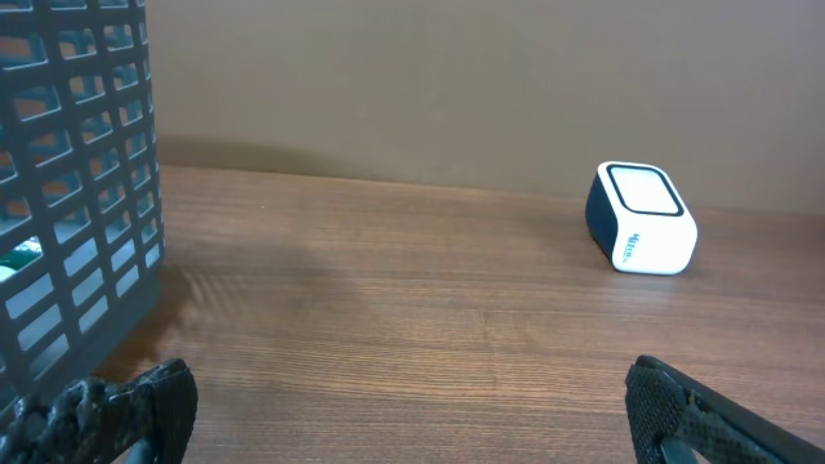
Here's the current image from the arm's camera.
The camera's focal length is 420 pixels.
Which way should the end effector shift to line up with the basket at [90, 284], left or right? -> Left.
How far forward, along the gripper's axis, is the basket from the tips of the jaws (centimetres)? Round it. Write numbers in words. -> Fifteen centimetres.
